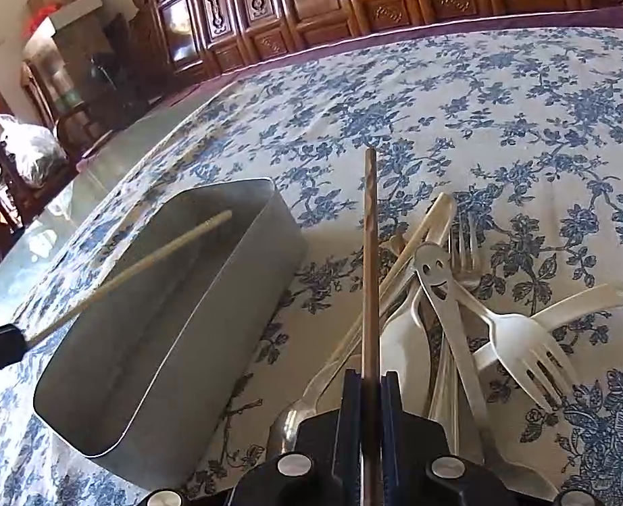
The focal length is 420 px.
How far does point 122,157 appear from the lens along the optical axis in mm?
786

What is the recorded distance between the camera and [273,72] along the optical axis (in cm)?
75.8

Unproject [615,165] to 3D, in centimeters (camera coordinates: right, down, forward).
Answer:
(21.5, -6.8, 23.7)

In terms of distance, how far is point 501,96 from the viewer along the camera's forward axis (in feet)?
1.206

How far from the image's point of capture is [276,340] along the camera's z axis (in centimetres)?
24.8

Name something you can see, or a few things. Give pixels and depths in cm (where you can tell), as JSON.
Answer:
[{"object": "tray", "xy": [211, 313], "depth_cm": 21.7}, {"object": "dark brown chopstick", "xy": [369, 259]}]

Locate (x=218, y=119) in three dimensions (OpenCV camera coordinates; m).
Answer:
(-0.158, -0.222, 0.658)

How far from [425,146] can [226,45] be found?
1518 mm

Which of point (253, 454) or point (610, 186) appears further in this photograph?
point (610, 186)

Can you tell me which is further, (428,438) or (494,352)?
(494,352)

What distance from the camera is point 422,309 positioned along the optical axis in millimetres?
191

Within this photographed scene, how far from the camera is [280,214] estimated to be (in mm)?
270

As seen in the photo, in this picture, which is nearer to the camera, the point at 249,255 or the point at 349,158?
the point at 249,255

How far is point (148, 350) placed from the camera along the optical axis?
0.291m

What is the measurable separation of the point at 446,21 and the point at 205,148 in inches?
37.30

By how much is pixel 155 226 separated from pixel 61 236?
408 millimetres

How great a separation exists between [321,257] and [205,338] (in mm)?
107

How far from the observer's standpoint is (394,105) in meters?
0.433
